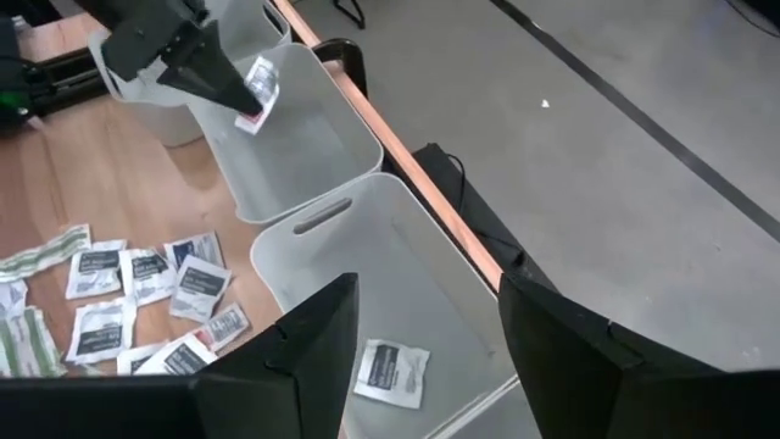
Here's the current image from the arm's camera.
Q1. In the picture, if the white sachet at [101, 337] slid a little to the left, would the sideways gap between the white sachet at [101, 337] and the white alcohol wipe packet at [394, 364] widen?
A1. yes

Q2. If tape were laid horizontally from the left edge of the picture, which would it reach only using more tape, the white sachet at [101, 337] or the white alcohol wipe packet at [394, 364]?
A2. the white alcohol wipe packet

